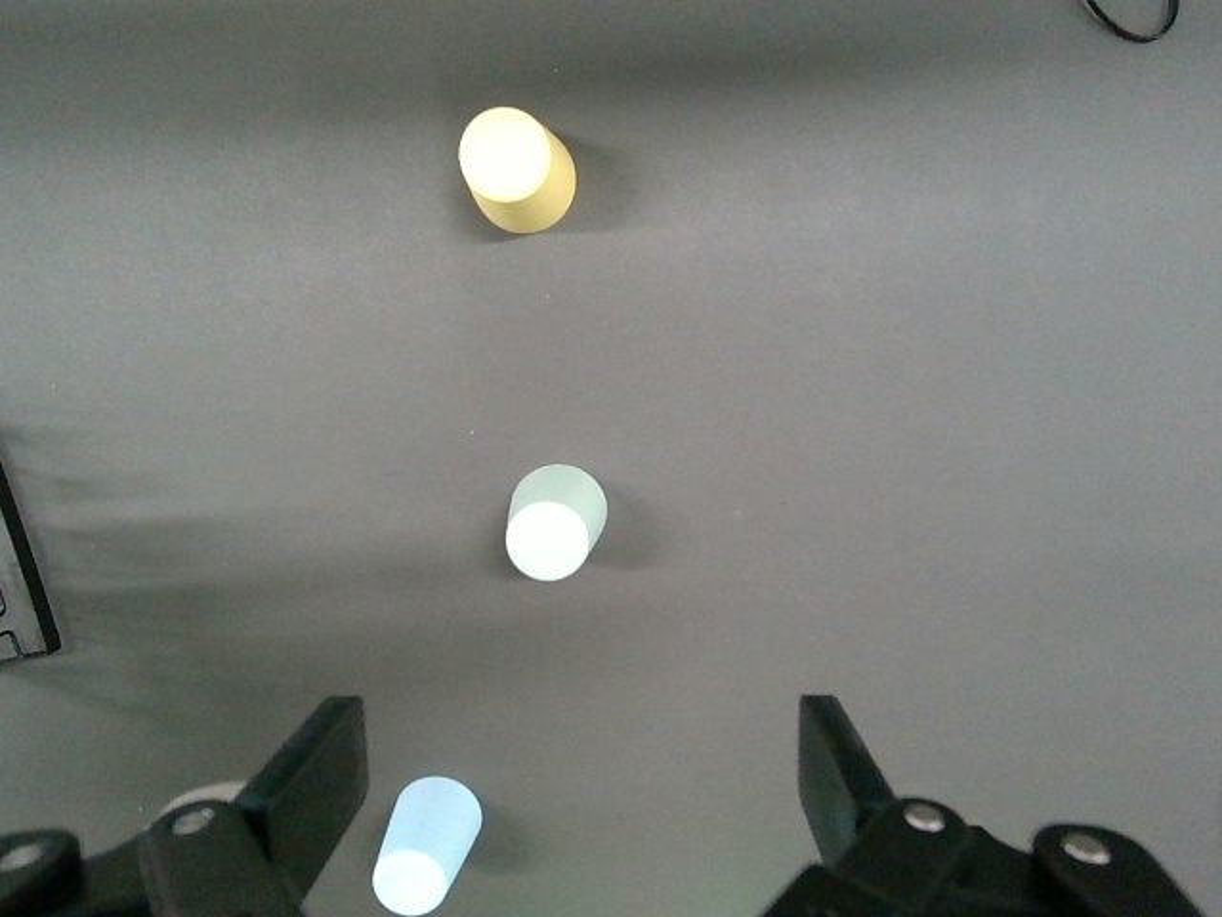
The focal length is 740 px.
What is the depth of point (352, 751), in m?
0.147
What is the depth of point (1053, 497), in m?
0.574
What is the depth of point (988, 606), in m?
0.592
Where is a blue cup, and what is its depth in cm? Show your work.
Location: (428, 845)
Opposite edges: (387, 827), (462, 865)
Apparent span = √((462 - 387)² + (865 - 827)²) = 84 px
Physical span ≈ 6.7 cm
Depth = focal length × physical span / apparent span = 740 × 6.7 / 84 = 59.0 cm
